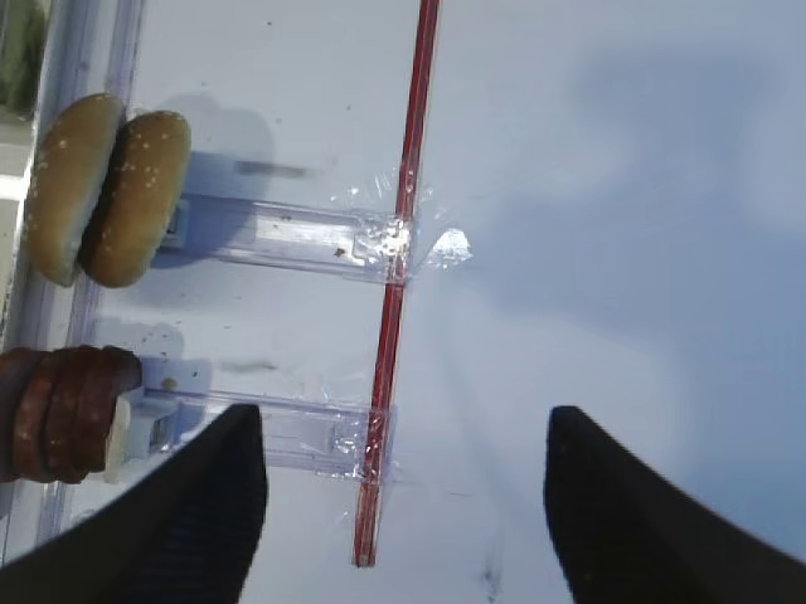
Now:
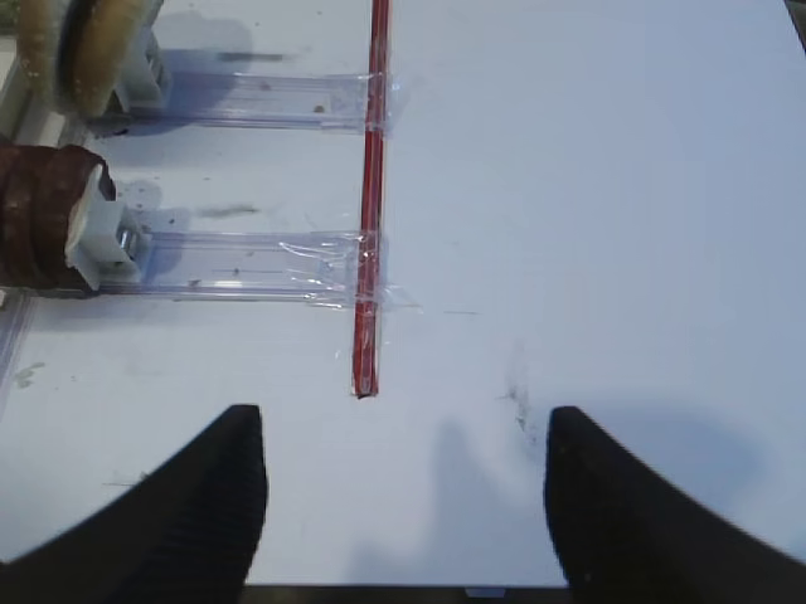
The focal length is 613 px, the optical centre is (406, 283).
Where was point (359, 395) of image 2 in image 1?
[358, 565]
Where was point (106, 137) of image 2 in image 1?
hidden
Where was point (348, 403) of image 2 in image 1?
[347, 571]
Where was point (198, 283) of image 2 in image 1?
hidden
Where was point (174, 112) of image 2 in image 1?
[192, 247]
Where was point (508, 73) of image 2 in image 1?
[543, 215]
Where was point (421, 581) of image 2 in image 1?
out of view
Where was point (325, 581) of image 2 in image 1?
out of view
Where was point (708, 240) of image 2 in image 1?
[696, 441]
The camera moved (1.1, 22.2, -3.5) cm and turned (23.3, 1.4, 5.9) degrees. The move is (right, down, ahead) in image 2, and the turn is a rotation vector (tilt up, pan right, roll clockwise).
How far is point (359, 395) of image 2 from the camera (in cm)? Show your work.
In image 1: (358, 565)
Lens distortion: small
With the camera's turn undone = (358, 565) rotated by (-23.3, -1.4, -5.9) degrees = (379, 971)
Disparity in y = 971 - 395 = 576 px
Pixels from centre = 971 - 283 = 688 px
Depth = (focal length * move down - pixels from centre * move ahead) / disparity = (613 * 22.2 - 688 * (-3.5)) / 576 = (13608.6 - (-2408)) / 576 = 16016.6 / 576 = 27.8 cm
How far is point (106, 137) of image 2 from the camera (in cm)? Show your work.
In image 1: hidden, so can't triangulate
Depth ~ 34.2 cm
